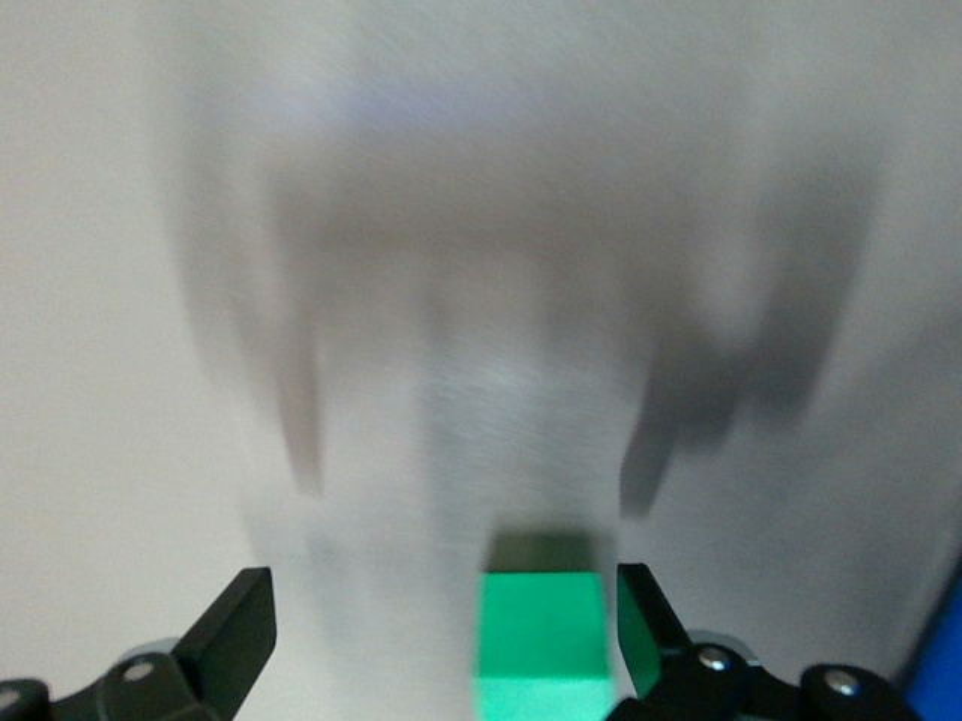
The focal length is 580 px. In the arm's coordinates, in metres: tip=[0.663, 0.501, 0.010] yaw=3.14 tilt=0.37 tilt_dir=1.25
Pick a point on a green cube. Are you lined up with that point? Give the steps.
Green cube: pixel (541, 639)
Where the gripper would land: (453, 540)
Gap right in the image ≈ 0.028 m
Gap up in the image ≈ -0.006 m
Image right, in the arm's axes = (cos(yaw), sin(yaw)) = (cos(3.14), sin(3.14)) = (-1.000, 0.002)
Image up, in the arm's axes = (-sin(yaw), cos(yaw)) = (-0.002, -1.000)
Move = gap right × image right + gap up × image up = 0.028 × (-1.000, 0.002) + (-0.006) × (-0.002, -1.000) = (-0.028, 0.006) m
Target = tip + move = (0.663, 0.501) + (-0.028, 0.006) = (0.635, 0.507) m
Distance to move = √((-0.028)² + 0.006²) = 0.029 m
Lined up (within 0.02 m)? 0.029 ≥ 0.02, so no
